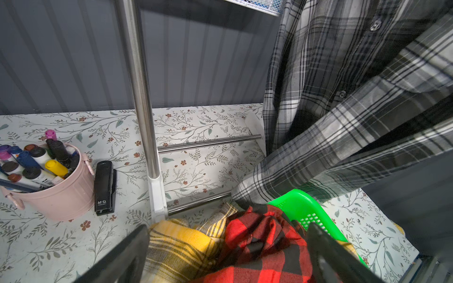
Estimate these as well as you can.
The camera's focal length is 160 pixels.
Is the black stapler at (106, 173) inside 820 millimetres of the manipulator's finger tips? Yes or no? yes
lateral offset of the green basket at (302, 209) from the gripper fingers? Report lengths in mm. Reply in plain English. To line the gripper up with the green basket, it needs to move 182 millimetres right.
Along the approach axis only, how far from the fingertips to the green basket? Report lengths in mm. Reply in plain English. Projected onto the approach axis, the distance from the fingertips to the green basket comes to 206 millimetres.
